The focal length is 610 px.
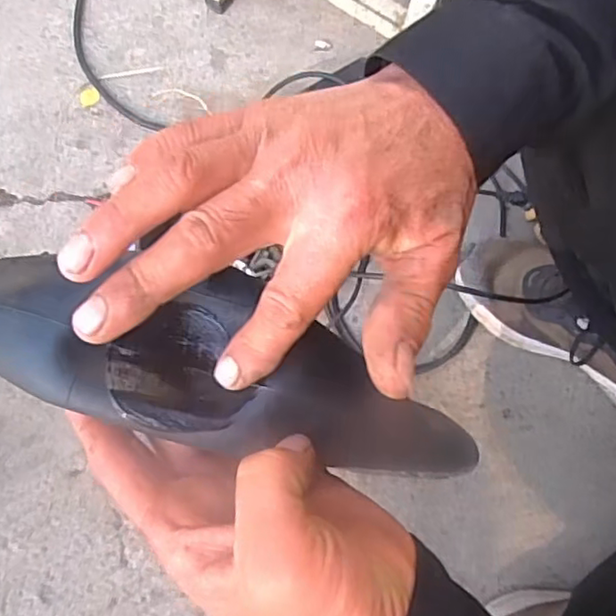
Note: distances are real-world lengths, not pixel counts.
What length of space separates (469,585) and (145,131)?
60.3 centimetres

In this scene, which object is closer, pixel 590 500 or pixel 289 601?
pixel 289 601

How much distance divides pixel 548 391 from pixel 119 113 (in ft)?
1.919

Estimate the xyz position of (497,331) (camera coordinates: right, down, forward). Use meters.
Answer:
(0.203, 0.023, 0.669)

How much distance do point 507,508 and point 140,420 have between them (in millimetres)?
509

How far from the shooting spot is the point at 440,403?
0.659 metres

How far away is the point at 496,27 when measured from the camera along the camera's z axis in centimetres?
23.5

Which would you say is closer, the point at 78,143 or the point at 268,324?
the point at 268,324

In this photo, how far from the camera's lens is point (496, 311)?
64.7 centimetres

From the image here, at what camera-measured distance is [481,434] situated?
65.6 centimetres

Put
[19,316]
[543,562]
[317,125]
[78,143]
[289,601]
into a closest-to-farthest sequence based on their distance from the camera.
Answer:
[289,601] < [317,125] < [19,316] < [543,562] < [78,143]

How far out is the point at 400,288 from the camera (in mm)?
214

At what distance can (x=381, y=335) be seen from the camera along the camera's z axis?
7.90 inches

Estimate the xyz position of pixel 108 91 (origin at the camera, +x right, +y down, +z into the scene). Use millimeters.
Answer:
(-246, -268, 720)

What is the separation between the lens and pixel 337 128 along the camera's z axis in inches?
8.31

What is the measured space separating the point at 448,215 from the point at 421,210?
0.013m

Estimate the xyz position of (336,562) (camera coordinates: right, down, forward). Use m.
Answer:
(0.009, 0.079, 0.197)

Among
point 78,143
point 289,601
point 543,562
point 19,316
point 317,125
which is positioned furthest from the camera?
point 78,143

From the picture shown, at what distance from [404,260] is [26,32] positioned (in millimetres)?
720

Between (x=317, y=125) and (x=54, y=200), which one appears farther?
(x=54, y=200)

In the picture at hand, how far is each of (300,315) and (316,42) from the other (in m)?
0.645

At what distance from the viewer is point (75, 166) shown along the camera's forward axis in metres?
0.694

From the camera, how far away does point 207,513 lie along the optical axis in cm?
23.0
